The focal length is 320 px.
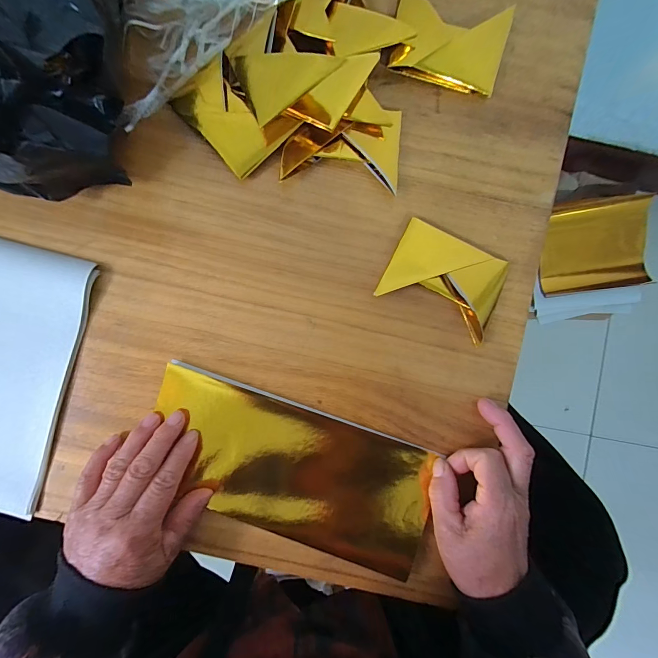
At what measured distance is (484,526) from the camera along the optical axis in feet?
0.76

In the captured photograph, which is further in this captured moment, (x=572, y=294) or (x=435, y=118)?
(x=572, y=294)

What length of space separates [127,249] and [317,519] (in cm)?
28.3

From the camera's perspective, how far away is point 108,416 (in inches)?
10.93

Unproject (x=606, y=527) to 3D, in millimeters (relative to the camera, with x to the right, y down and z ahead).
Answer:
(288, 207, 336)

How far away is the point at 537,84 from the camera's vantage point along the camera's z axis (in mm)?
283

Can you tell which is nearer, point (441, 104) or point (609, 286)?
point (441, 104)

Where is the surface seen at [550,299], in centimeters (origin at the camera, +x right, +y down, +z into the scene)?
(49.3, -6.5, 72.0)

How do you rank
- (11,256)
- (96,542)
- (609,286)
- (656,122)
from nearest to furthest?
(96,542)
(11,256)
(656,122)
(609,286)

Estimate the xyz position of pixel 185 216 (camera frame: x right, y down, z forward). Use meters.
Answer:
(-0.125, -0.098, 0.282)

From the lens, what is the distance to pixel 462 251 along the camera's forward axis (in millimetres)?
270

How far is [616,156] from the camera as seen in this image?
673 mm

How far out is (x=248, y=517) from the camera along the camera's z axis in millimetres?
277

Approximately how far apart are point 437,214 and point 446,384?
0.15 metres

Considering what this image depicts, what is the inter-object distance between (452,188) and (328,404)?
21.7cm

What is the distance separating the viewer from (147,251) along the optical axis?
0.917ft

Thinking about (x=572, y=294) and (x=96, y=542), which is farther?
(x=572, y=294)

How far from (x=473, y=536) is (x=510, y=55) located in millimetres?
399

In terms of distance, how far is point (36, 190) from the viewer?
25.0 centimetres

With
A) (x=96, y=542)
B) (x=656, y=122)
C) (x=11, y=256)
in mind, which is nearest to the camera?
(x=96, y=542)

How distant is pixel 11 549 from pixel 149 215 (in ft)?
1.03

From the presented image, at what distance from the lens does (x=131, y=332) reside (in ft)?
0.92

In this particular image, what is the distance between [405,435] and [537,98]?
1.037ft
